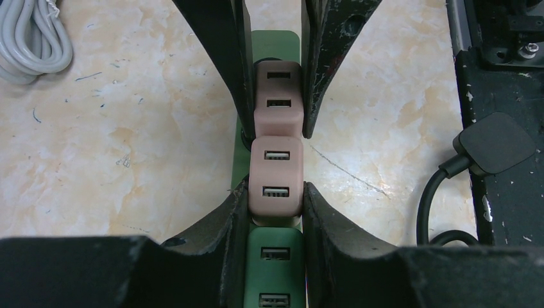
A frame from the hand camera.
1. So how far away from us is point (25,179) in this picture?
It's roughly 21.8 centimeters from the lens.
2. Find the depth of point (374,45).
Somewhere near 25.6 centimeters.
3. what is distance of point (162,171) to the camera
Looks like 21.6 centimeters.
